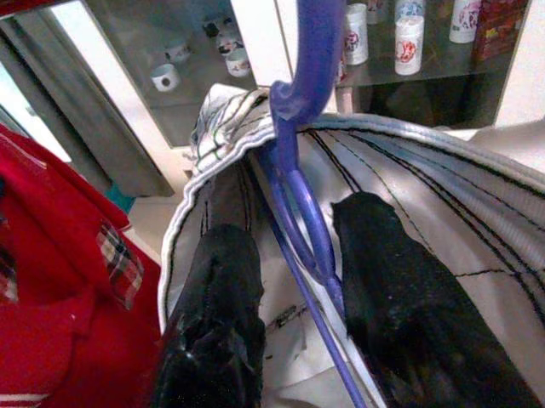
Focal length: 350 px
When the spot at (366,286) and the spot at (396,52) are compared by camera distance, the farther is the spot at (396,52).
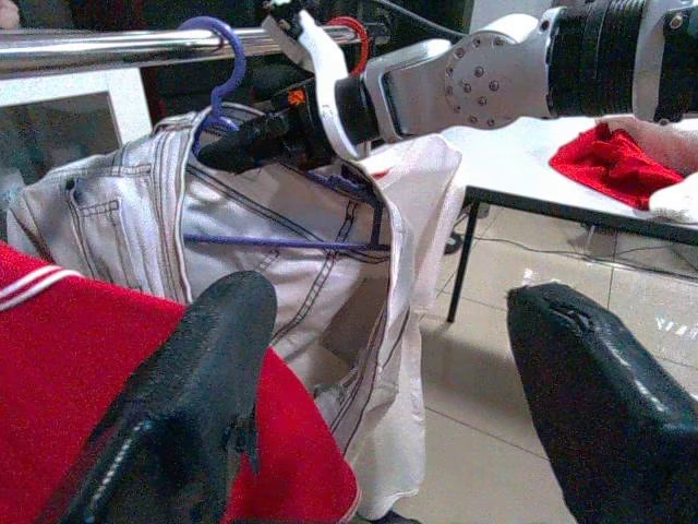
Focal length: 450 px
When the spot at (612,419) and the spot at (394,107) are compared by camera distance, the farther is the spot at (394,107).
